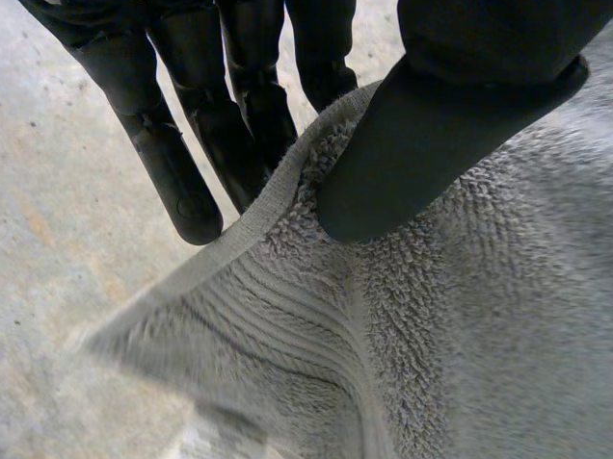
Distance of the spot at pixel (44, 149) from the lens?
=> about 60.0 centimeters
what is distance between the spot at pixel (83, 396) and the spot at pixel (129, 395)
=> about 6.5 centimeters
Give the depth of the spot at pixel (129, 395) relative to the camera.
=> about 59.6 centimeters
